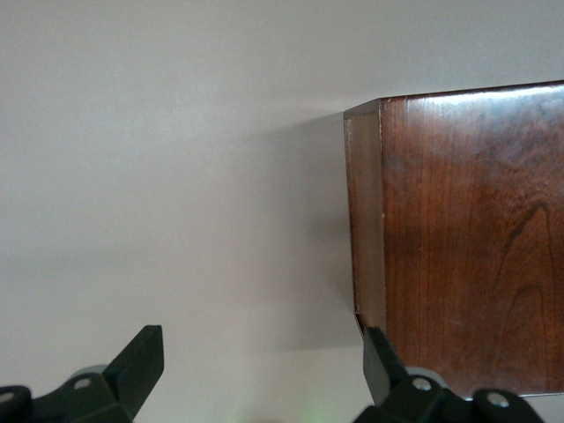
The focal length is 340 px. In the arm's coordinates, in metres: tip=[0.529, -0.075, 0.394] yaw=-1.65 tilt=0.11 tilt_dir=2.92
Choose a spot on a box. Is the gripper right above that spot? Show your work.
Box: pixel (467, 238)
Going straight down, the gripper lands at: (282, 205)
Error right in the picture: about 0.195 m
Error up in the picture: about -0.003 m
Picture right, in the arm's axes = (cos(yaw), sin(yaw)) = (cos(-1.65), sin(-1.65)) = (-0.079, -0.997)
Picture up, in the arm's axes = (-sin(yaw), cos(yaw)) = (0.997, -0.079)
Move = error right * picture right + error up * picture up = 0.195 * (-0.079, -0.997) + (-0.003) * (0.997, -0.079) = (-0.018, -0.194) m
Target = tip + move = (0.529, -0.075) + (-0.018, -0.194) = (0.511, -0.269) m
Distance to move = sqrt((-0.018)^2 + (-0.194)^2) = 0.195 m
Lined up (within 0.02 m)? 0.195 >= 0.02, so no
